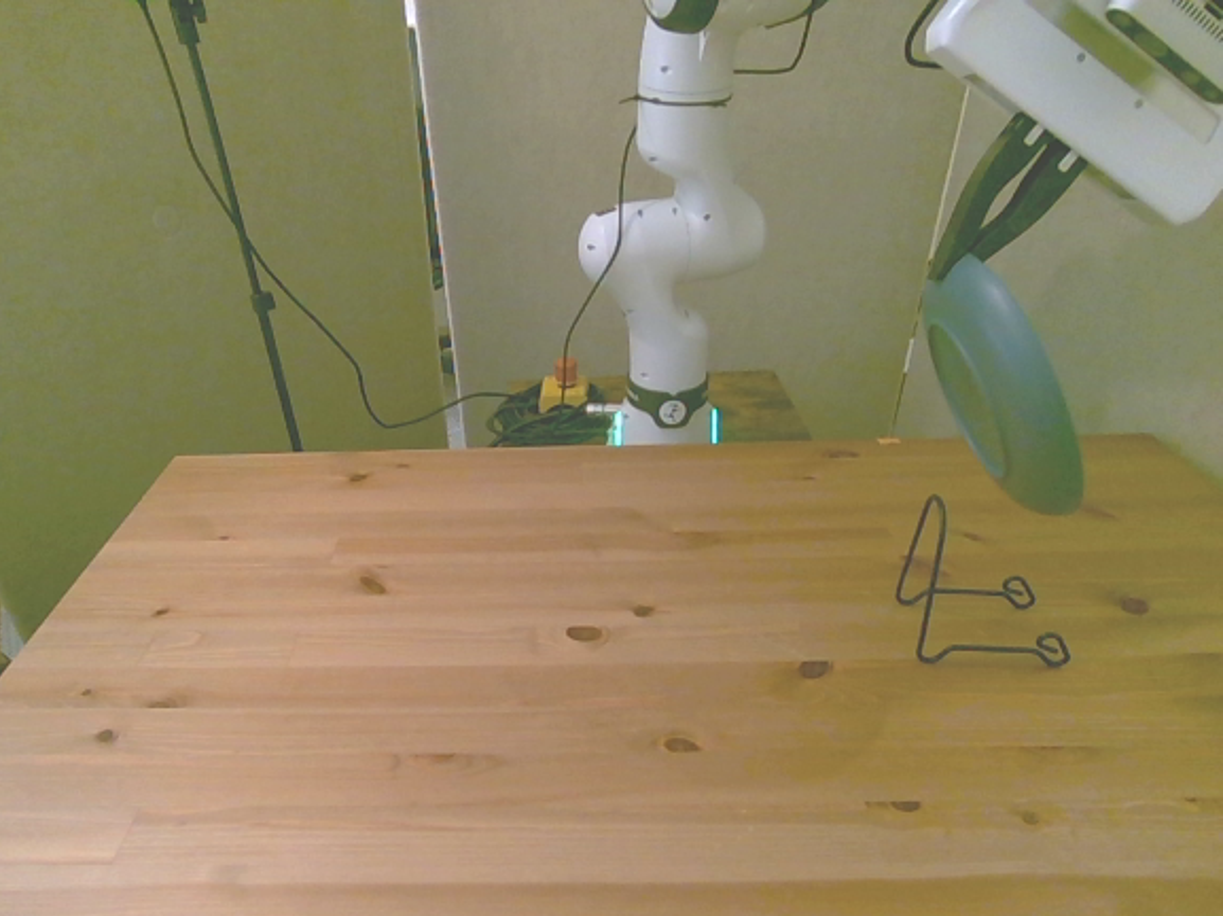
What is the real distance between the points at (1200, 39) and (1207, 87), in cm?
2.7
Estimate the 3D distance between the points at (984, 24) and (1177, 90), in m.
0.119
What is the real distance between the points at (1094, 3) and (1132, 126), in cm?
7.2
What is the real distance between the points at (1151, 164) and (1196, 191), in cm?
3.2
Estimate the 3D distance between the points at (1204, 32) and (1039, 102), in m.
0.087
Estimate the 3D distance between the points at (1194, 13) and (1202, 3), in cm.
0.6
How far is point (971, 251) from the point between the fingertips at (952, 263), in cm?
1.3
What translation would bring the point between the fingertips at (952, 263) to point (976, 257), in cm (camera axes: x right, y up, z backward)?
0.8, 0.0, 1.3
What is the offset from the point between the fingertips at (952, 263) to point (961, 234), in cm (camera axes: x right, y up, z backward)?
-0.3, 1.3, 1.7
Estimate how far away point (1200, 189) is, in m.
0.489
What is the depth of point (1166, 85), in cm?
47.4
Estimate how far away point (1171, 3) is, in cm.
45.0
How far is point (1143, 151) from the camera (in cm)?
48.5
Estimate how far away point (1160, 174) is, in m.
0.489
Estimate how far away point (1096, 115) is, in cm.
48.0
